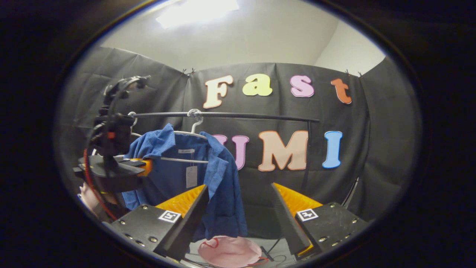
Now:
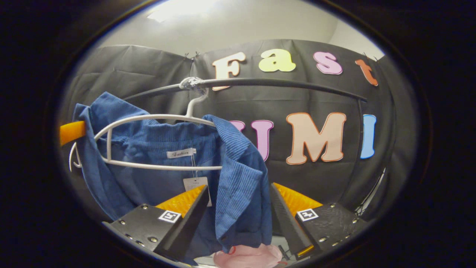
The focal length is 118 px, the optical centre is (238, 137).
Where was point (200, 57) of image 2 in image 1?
[196, 75]
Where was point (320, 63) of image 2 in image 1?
[295, 87]
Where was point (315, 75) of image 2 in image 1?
[288, 98]
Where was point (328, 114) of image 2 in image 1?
[293, 132]
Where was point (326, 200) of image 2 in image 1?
hidden
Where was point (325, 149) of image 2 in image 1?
[290, 160]
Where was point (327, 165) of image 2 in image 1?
[294, 173]
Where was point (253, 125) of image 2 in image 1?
[233, 139]
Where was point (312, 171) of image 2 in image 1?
[281, 177]
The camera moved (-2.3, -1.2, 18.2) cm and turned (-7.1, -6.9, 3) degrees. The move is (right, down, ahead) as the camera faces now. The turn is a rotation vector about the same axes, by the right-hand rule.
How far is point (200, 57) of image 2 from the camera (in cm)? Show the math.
In image 1: (196, 75)
Lens distortion: too large to triangulate
Depth by eye ~ 86.9 cm
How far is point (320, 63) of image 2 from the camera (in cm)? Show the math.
In image 1: (295, 87)
Lens distortion: too large to triangulate
Depth by eye ~ 47.7 cm
